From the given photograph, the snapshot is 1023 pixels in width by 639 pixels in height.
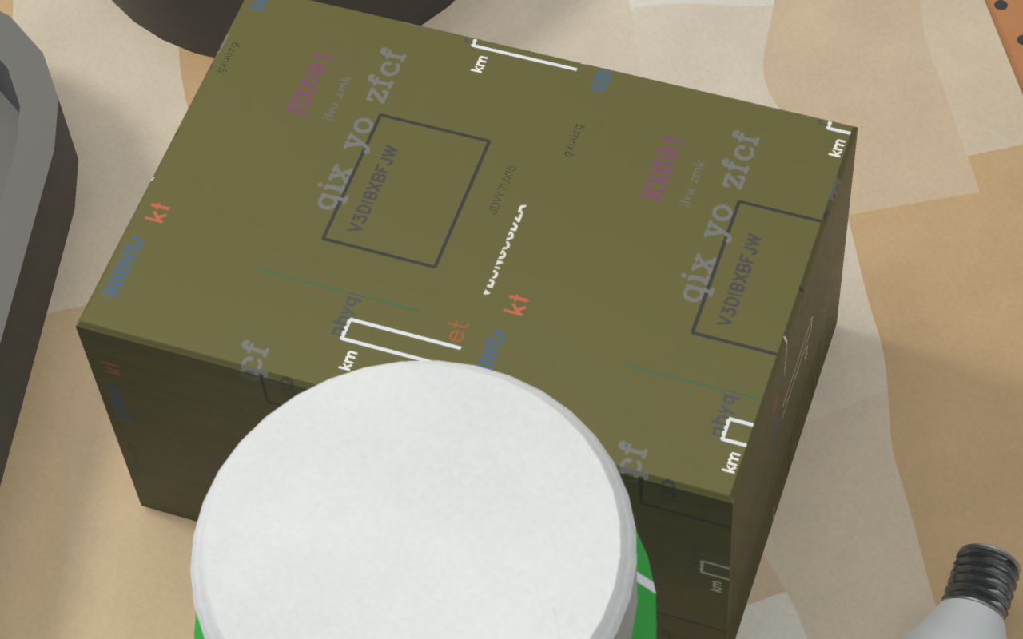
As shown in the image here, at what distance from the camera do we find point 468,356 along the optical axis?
40.5cm

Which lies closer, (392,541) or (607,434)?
(392,541)

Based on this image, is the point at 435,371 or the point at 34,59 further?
the point at 34,59

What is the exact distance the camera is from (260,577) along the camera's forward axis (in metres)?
0.304

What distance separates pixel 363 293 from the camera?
0.413 meters

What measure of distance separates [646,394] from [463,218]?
0.048 m

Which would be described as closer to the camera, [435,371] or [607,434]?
[435,371]

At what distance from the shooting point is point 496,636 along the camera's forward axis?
298mm

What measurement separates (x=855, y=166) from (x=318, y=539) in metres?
0.225

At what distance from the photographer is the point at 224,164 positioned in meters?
0.429

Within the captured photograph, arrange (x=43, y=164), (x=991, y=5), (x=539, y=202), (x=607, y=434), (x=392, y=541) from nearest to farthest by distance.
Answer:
(x=392, y=541) → (x=607, y=434) → (x=539, y=202) → (x=43, y=164) → (x=991, y=5)

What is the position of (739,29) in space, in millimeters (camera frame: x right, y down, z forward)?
(49, -62, 523)

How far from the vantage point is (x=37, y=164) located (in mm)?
487

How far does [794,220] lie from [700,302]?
23mm

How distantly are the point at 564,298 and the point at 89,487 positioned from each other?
0.113m

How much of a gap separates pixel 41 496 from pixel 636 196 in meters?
0.133

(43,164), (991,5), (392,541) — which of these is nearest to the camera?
(392,541)

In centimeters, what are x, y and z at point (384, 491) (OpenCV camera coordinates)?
(-1.6, 2.2, 31.0)

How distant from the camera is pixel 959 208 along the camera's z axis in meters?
0.494

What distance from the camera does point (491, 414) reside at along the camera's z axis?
12.42 inches

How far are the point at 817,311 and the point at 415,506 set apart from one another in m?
0.148

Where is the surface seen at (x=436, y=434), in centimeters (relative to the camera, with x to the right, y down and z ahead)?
(-1.0, 1.5, 31.4)

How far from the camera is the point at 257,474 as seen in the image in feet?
1.025
